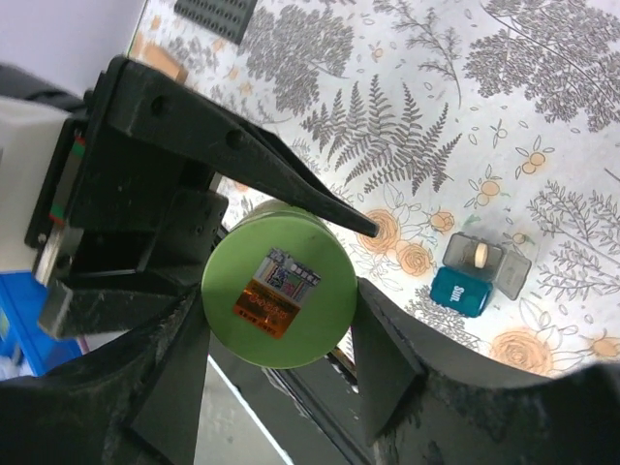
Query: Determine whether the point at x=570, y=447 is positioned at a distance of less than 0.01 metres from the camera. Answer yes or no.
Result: No
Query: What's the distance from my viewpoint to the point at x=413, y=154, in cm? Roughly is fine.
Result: About 36 centimetres
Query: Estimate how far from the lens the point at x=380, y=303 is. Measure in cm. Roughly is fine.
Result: About 12 centimetres
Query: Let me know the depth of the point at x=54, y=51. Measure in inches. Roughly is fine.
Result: About 23 inches
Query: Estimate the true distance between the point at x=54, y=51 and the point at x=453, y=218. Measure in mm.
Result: About 609 millimetres
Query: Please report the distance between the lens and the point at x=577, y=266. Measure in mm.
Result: About 299 millimetres
